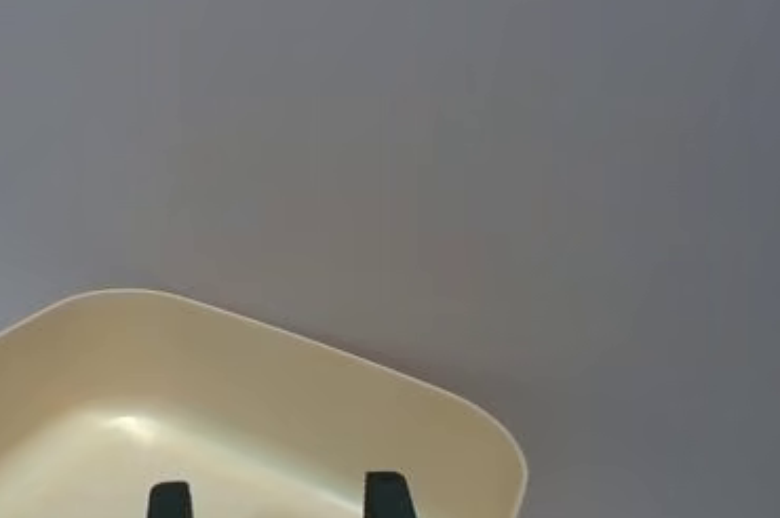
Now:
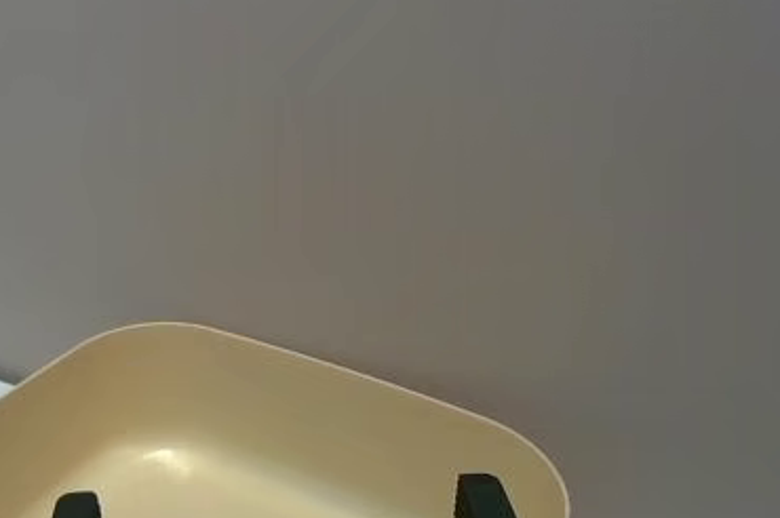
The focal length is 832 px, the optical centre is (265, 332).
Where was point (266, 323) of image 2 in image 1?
[240, 294]
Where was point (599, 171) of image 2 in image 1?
[573, 159]
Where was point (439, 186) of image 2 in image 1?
[422, 166]
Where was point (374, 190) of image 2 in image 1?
[358, 167]
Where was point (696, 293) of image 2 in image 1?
[654, 279]
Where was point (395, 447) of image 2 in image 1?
[361, 419]
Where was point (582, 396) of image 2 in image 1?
[542, 375]
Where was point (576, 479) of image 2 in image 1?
[530, 456]
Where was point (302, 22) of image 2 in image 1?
out of view
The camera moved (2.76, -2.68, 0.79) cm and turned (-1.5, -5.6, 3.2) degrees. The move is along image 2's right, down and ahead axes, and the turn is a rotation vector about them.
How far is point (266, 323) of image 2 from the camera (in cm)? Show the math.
In image 1: (240, 294)
Lens distortion: small
Corrected for the turn = (240, 294) rotated by (1.5, 5.6, -3.2) degrees = (319, 271)
Shift in x = 319 - 266 = 53 px
Pixels from centre = 319 - 265 = 54 px
Depth = (focal length · move right - pixels from centre · move ahead) / shift = (832 · 2.76 - 54 · 0.79) / 53 = (2296.32 - 42.66) / 53 = 2253.66 / 53 = 42.5 cm
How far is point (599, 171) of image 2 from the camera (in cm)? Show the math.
In image 1: (573, 159)
Lens distortion: small
Corrected for the turn = (573, 159) rotated by (1.5, 5.6, -3.2) degrees = (660, 108)
Shift in y = 108 - 171 = -63 px
Pixels from centre = 108 - 332 = -224 px
Depth = (focal length · move down - pixels from centre · move ahead) / shift = (832 · (-2.68) - (-224) · 0.79) / (-63) = (-2229.76 - (-176.96)) / (-63) = -2052.8 / (-63) = 32.6 cm
